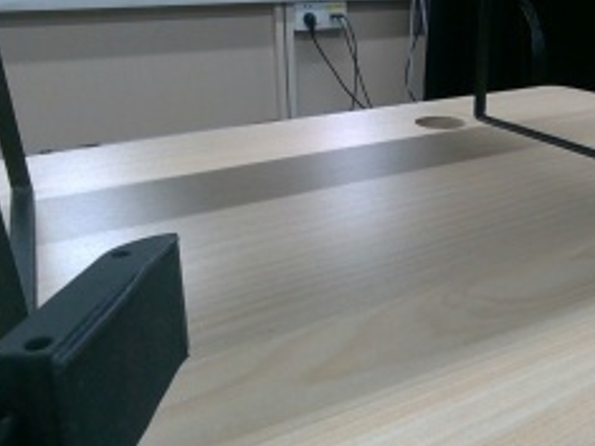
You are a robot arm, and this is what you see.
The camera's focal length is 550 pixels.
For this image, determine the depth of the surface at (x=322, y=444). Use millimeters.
Estimated at 183 millimeters.
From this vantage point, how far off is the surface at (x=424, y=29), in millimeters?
It's roughly 1697 millimeters from the lens.
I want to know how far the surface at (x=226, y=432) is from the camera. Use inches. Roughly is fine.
Looks like 8 inches.
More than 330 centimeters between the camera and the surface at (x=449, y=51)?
no
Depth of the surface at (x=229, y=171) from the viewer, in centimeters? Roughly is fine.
The camera is 46 centimeters from the surface at (x=229, y=171).
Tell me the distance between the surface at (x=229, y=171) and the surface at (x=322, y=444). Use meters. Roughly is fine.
About 0.30 meters apart.
